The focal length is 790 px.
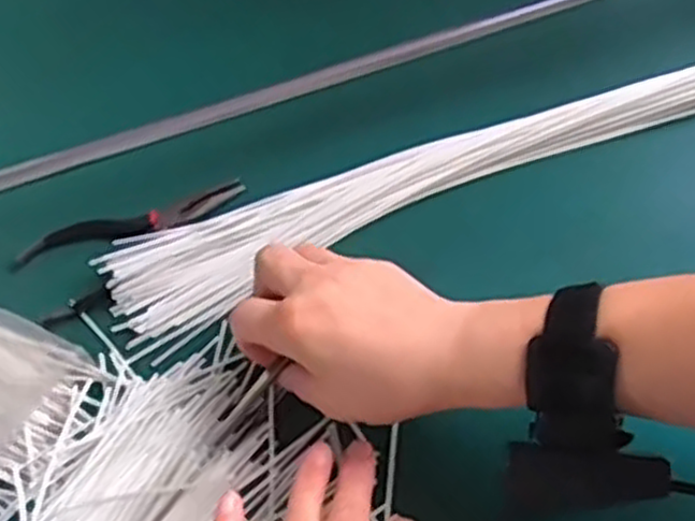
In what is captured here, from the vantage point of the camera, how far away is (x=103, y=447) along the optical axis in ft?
1.362

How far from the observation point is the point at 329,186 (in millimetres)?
472

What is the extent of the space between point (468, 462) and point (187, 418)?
0.467 feet

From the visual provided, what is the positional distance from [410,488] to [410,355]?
0.275ft

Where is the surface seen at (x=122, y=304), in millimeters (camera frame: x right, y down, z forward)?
(-119, 23, 465)

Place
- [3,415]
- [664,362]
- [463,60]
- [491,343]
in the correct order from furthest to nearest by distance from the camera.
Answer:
[463,60] > [3,415] > [491,343] > [664,362]

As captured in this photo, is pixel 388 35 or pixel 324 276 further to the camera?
pixel 388 35

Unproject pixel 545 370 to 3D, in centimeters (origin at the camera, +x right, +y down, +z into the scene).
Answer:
(8.0, 4.4, 31.3)

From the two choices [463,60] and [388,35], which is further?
[388,35]

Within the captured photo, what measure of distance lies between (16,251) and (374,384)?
26.0 cm

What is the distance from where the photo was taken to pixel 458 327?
0.333 metres

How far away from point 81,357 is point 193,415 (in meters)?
0.077

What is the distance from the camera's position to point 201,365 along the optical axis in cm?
43.8

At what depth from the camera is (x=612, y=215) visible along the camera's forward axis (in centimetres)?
45.1

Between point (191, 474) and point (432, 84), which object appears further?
point (432, 84)

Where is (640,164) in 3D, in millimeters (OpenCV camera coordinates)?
(177, -57, 455)

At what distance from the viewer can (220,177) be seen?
50.2 cm

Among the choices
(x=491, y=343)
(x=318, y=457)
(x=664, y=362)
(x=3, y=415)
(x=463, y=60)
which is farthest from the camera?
(x=463, y=60)

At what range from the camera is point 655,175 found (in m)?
0.455

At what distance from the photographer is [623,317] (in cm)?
30.4

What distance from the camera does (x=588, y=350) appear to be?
0.303 m

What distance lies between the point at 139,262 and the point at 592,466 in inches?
10.69

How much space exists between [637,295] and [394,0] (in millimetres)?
464
